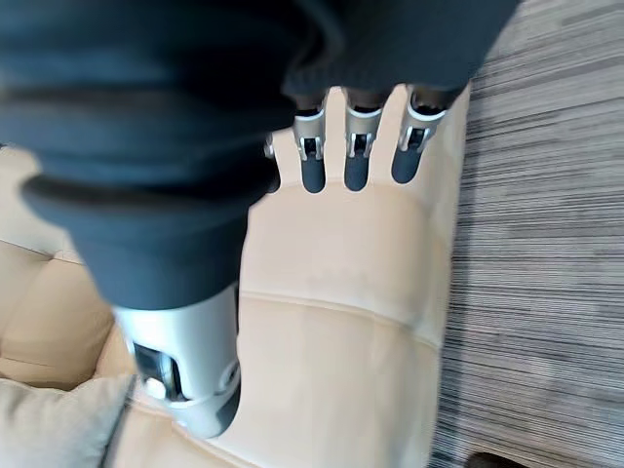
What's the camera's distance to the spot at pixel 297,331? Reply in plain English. The spot at pixel 297,331 sits 35.5 cm from the camera.
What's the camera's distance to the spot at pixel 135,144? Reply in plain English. The spot at pixel 135,144 sits 4.3 cm from the camera.
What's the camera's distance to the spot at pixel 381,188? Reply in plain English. The spot at pixel 381,188 sits 40.4 cm from the camera.
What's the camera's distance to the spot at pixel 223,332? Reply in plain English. The spot at pixel 223,332 sits 7.1 cm from the camera.
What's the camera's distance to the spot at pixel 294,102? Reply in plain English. The spot at pixel 294,102 sits 6.3 cm from the camera.
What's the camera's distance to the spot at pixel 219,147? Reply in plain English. The spot at pixel 219,147 sits 5.0 cm from the camera.
